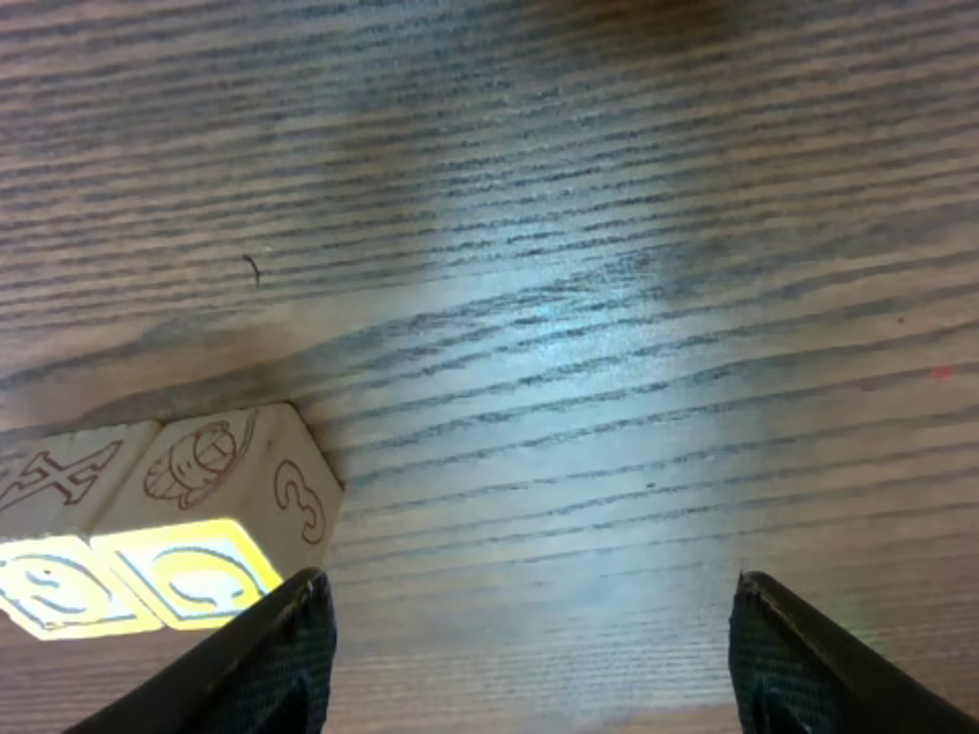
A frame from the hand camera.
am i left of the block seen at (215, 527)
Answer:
no
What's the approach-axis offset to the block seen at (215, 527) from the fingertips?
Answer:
18 mm
